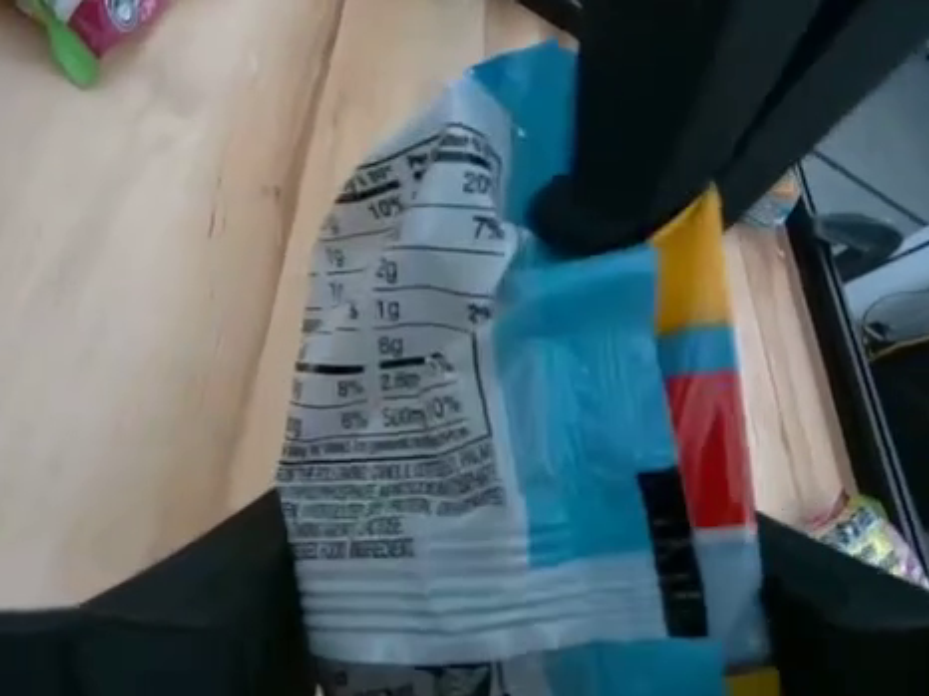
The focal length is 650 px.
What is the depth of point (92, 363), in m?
0.21
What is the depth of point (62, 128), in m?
0.24
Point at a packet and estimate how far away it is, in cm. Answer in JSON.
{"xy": [513, 477], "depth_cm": 6.4}
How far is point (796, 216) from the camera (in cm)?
50.9
